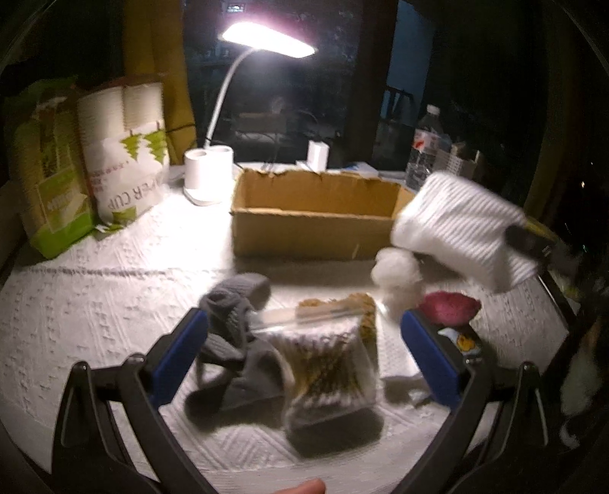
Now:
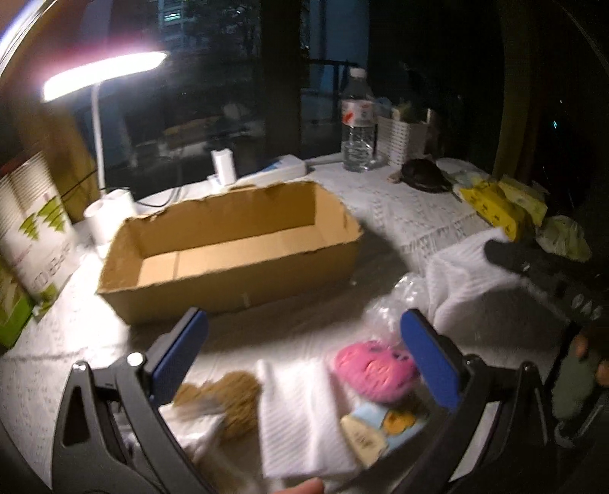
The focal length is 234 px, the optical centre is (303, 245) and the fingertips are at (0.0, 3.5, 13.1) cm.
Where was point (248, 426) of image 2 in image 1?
[370, 333]
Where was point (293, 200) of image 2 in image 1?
[382, 195]
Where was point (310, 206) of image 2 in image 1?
[392, 203]
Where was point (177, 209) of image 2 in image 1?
[294, 175]
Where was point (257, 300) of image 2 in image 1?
[362, 254]
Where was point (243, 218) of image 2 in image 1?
[342, 198]
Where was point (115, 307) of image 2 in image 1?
[239, 232]
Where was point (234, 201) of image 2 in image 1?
[341, 182]
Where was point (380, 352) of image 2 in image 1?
[454, 293]
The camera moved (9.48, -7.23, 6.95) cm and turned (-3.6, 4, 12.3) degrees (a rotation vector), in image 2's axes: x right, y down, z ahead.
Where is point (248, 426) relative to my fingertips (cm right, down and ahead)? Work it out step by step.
Same point in image 1: (370, 333)
Lens distortion: too large to triangulate
Depth ~ 12.0 cm
Right of the camera ~ -3.7 cm
Down from the camera ~ 12.4 cm
Offset = (right, down, depth) - fingertips = (-3.7, 12.4, 12.0) - (0.0, 3.5, 13.1) = (-3.7, 8.9, -1.1) cm
Would the fingertips close on that exact spot? no
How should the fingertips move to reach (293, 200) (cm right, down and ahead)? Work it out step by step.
Same point in image 1: (382, 195)
Lens distortion: too large to triangulate
Depth ~ 29.5 cm
Right of the camera = (x - centre x) * depth / focal length = (293 - 303) * 29.5 / 234 = -1.3 cm
Down from the camera = (y - centre y) * depth / focal length = (200 - 245) * 29.5 / 234 = -5.7 cm
Offset = (right, down, depth) - fingertips = (-1.3, -5.7, 29.5) - (0.0, 3.5, 13.1) = (-1.3, -9.2, 16.4) cm
Would the fingertips close on that exact spot? no
